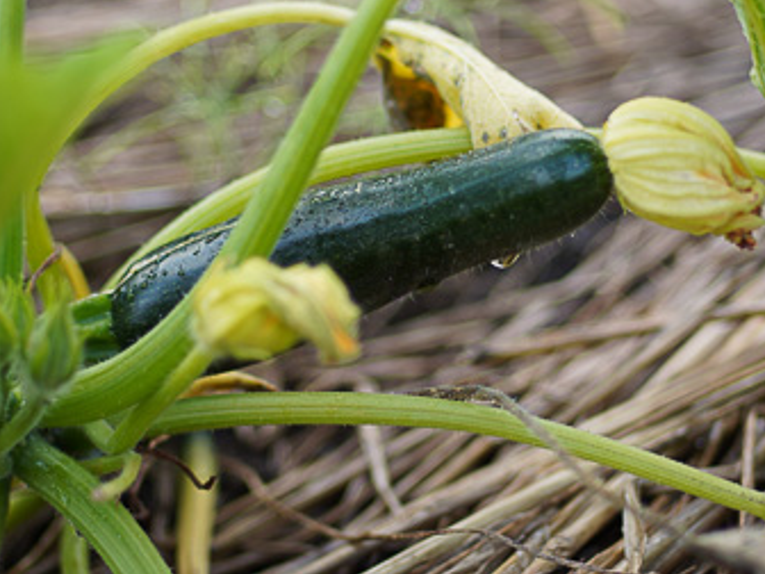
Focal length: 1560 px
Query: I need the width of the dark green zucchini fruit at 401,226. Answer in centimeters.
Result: 4.1
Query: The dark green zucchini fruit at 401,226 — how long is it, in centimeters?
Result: 17.3
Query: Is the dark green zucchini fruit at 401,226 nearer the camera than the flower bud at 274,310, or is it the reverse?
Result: flower bud
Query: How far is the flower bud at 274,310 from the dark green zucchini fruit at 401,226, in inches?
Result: 5.0
